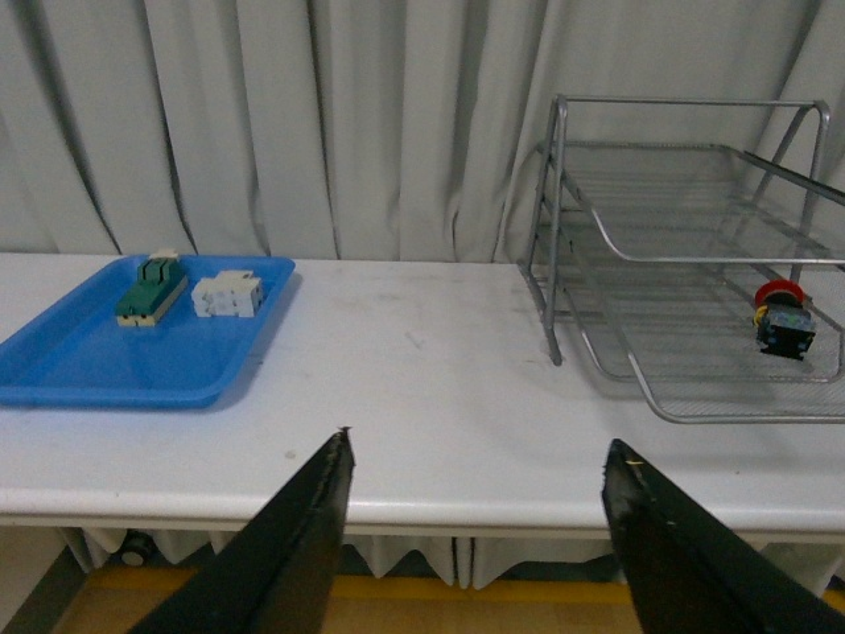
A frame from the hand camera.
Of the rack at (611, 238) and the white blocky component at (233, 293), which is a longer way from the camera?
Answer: the white blocky component
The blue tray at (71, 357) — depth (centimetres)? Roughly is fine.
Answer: about 58 centimetres
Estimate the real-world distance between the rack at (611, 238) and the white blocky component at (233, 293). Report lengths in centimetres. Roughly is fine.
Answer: about 44 centimetres
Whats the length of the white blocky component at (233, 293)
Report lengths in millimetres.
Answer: about 85 millimetres
